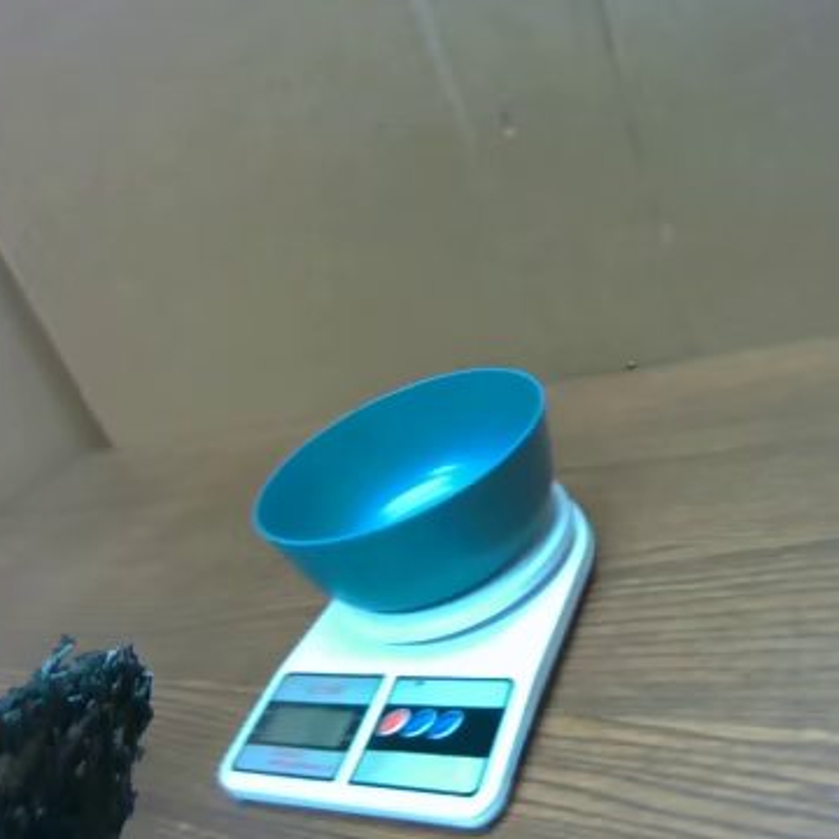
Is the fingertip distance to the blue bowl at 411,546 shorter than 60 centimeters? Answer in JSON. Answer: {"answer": true}
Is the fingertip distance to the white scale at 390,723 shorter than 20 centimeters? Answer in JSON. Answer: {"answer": false}
